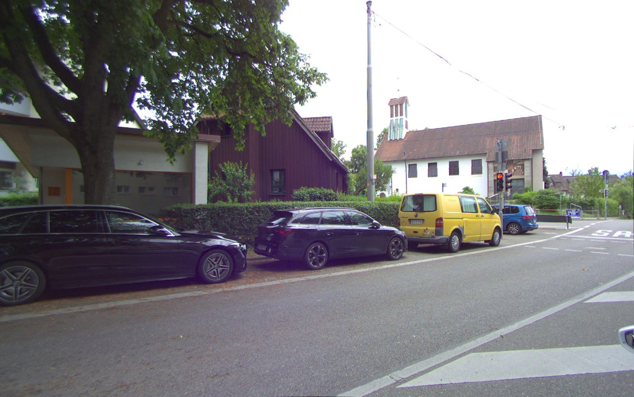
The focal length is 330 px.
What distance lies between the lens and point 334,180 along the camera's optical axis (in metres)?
21.1

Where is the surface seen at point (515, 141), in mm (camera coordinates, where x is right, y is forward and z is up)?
(28446, 47117, 8229)

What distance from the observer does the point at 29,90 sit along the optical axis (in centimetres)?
700

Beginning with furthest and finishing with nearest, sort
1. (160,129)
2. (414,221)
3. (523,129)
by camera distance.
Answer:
(523,129), (414,221), (160,129)

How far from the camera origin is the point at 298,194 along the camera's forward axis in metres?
16.1

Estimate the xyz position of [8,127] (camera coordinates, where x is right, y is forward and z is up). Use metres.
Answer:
(-10.08, 10.55, 2.28)

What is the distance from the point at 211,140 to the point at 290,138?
5.11 m

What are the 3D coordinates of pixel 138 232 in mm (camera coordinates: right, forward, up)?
(-3120, 5605, -524)

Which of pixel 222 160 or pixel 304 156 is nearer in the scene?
pixel 222 160

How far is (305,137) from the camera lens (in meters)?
17.7

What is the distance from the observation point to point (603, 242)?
42.6 feet

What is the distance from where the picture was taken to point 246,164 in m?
17.0

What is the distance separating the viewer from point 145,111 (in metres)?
9.41

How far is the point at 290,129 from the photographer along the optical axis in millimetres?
17947

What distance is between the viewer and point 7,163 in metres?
19.3

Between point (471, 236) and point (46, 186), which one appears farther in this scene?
point (46, 186)

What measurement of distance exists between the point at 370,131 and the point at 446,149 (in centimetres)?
4150

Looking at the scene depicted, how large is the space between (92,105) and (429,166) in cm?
5163

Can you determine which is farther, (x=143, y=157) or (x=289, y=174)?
(x=289, y=174)

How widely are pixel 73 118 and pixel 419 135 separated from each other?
56256 mm

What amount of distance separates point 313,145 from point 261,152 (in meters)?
2.94

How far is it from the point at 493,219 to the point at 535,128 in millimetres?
44472

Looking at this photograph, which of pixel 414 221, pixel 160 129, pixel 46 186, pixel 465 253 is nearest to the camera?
pixel 160 129
